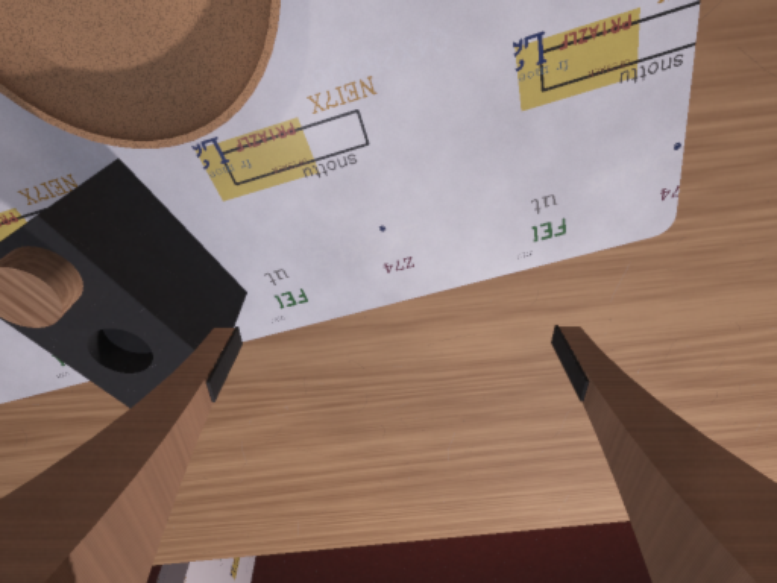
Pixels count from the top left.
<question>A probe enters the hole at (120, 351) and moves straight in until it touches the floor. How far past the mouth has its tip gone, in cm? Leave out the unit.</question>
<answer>1.6</answer>
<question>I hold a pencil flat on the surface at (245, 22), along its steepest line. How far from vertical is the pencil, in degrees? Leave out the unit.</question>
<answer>62</answer>
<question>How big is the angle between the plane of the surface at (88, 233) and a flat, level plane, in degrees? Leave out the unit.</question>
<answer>90</answer>
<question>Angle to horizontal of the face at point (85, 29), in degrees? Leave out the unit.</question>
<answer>0</answer>
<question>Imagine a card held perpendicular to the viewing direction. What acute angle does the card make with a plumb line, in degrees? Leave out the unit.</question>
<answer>55</answer>
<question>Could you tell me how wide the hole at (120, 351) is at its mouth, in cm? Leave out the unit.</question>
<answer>3.3</answer>
